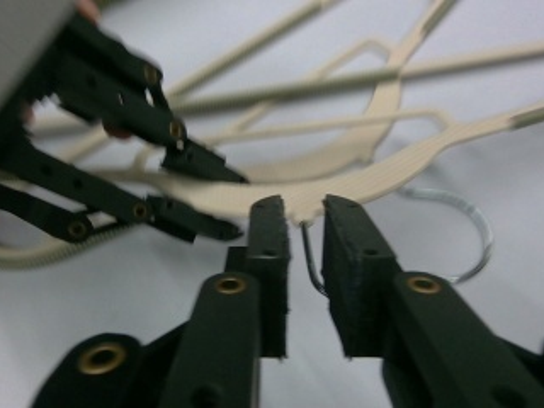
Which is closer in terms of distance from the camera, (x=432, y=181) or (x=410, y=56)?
(x=432, y=181)

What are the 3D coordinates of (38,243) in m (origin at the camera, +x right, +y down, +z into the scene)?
(-0.123, 0.021, 0.193)

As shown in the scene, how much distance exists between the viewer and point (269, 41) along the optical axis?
25.0 cm

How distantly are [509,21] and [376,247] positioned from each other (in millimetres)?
240

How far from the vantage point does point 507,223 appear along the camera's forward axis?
0.17 metres

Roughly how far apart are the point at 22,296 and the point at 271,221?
0.16 meters

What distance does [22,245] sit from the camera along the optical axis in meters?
0.20

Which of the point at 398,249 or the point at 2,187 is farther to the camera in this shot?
the point at 398,249

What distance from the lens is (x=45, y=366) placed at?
16.4 cm

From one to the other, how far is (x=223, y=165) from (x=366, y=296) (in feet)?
0.33

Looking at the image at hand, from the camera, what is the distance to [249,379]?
0.144 feet

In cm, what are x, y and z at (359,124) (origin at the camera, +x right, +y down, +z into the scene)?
(4.8, -4.4, 20.4)

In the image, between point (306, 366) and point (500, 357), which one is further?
point (306, 366)

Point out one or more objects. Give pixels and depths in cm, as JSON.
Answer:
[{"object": "metal hook", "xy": [487, 233], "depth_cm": 16.9}]

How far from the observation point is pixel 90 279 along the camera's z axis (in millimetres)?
181

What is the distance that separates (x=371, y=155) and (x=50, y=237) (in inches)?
6.94

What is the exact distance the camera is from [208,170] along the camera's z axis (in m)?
0.15

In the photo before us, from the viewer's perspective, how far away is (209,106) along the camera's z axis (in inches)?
8.99
